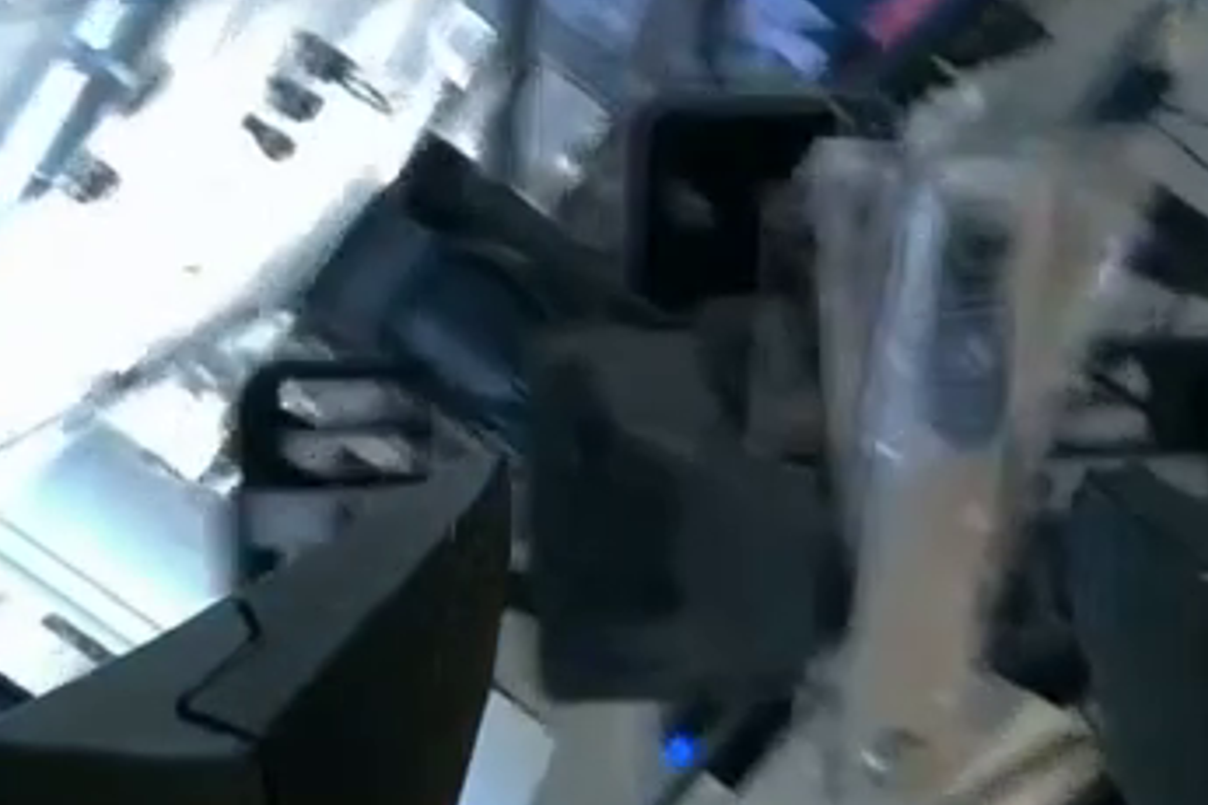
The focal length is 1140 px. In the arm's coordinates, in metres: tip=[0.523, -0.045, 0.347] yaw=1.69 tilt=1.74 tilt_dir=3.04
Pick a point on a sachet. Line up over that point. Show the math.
Sachet: pixel (947, 358)
Where the gripper would land: (865, 561)
Gap right in the picture ≈ 0.020 m
Gap up in the picture ≈ -0.005 m (as if seen from straight overhead; perspective puts the point's pixel above the landing spot)
Picture right, in the arm's axes = (cos(yaw), sin(yaw)) = (cos(1.69), sin(1.69)) = (-0.119, 0.993)
Picture up, in the arm's axes = (-sin(yaw), cos(yaw)) = (-0.993, -0.119)
Move = gap right · picture right + gap up · picture up = 0.020 · (-0.119, 0.993) + (-0.005) · (-0.993, -0.119) = (0.003, 0.020) m
New position = tip + move = (0.523, -0.045) + (0.003, 0.020) = (0.526, -0.025) m
Length of the move = √(0.003² + 0.020²) = 0.02022 m
Lined up before moving (within 0.02 m)? 0.02022 ≥ 0.02, so no
